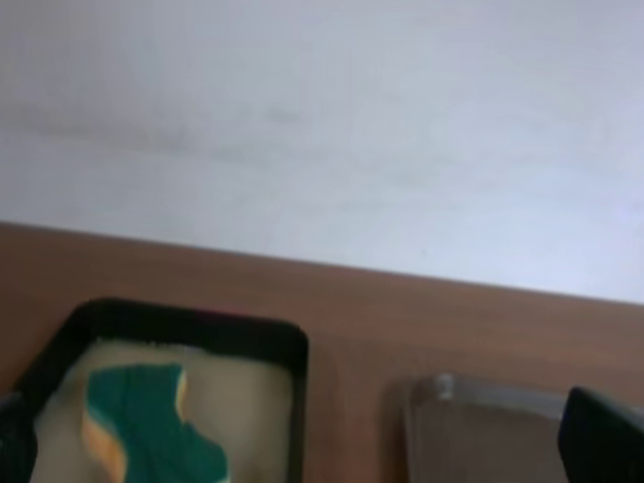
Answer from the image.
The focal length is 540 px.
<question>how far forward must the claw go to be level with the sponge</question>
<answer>14.4 centimeters</answer>
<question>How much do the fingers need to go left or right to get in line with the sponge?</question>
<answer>left: 7.9 centimeters</answer>
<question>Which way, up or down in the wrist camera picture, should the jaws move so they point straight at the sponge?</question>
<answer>down</answer>
